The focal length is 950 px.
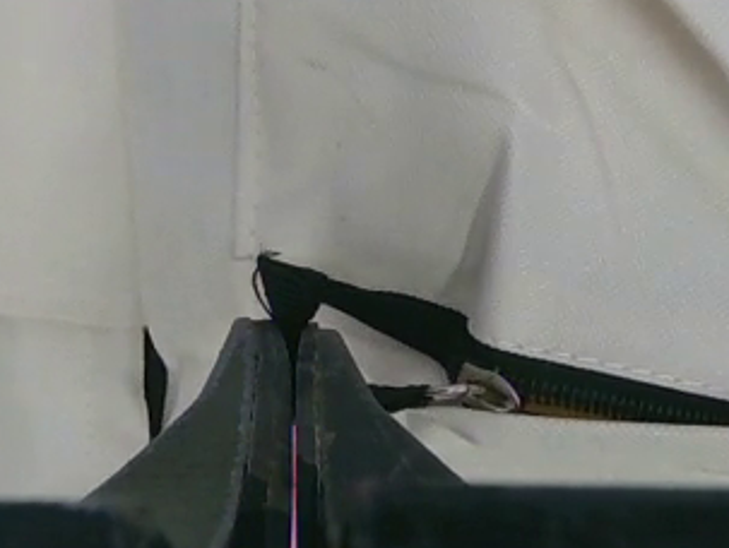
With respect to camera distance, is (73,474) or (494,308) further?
(73,474)

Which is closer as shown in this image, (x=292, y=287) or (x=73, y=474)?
(x=292, y=287)

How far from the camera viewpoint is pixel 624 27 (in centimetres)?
16.4

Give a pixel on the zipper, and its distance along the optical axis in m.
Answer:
[624,390], 0.172 m

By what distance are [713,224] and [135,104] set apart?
114 mm

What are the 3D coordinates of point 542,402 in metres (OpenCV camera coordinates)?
(0.032, 0.023, 0.175)

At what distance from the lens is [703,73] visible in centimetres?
16.5

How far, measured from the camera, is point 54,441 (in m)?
0.224

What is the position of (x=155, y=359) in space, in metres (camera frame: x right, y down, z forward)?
(-0.050, 0.020, 0.222)

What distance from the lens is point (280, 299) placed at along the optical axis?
0.182 meters

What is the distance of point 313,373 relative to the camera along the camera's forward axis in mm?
122

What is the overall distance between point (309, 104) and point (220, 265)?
39 millimetres

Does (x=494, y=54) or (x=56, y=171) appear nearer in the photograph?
(x=494, y=54)

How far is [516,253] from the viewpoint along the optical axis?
0.166m

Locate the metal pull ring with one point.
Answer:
[484,390]

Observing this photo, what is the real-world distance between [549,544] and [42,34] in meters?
0.194

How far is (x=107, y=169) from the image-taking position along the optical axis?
206mm

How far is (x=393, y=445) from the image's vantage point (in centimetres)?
9.7
